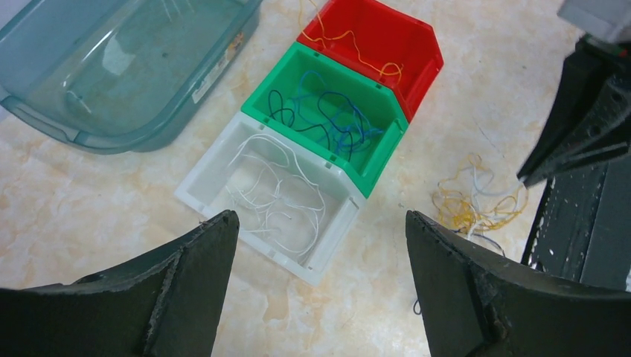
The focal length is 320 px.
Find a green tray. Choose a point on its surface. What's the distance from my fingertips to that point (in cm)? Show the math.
Where the fingertips would meet: at (320, 220), depth ≈ 14.9 cm
Green tray: at (373, 98), depth ≈ 40.2 cm
Forward = object depth - fingertip depth = 40.2 - 14.9 = 25.3 cm
Right of the fingertips ≈ 6.7 cm
Down from the fingertips ≈ -11.9 cm
Straight-line distance = √(forward² + right² + down²) = √(25.3² + 6.7² + (-11.9)²) = 28.8 cm
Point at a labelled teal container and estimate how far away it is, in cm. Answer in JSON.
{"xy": [114, 65], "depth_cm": 47.9}
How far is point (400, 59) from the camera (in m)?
0.484
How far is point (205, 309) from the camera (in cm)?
10.8
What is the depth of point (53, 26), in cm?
43.3
